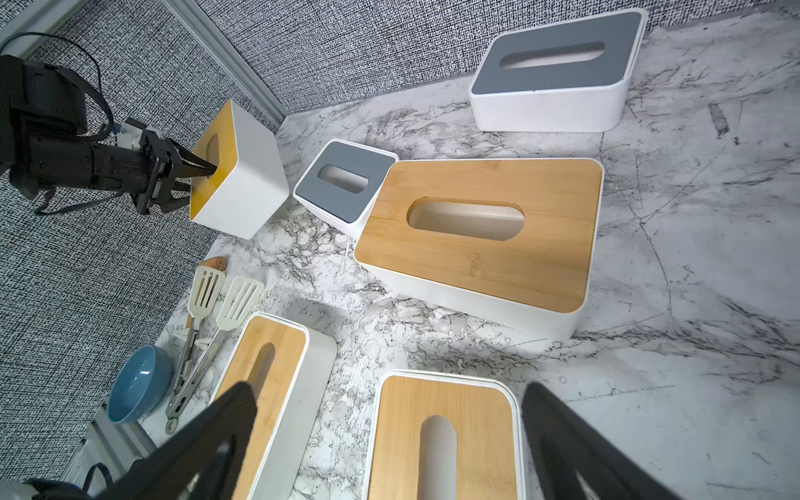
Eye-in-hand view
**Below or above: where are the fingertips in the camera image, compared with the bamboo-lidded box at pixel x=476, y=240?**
below

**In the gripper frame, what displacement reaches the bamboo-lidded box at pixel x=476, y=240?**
0.074 meters to the right, 0.020 meters down and 0.159 meters forward

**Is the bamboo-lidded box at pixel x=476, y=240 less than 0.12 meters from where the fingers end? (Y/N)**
N

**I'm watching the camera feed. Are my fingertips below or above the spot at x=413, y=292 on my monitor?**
below

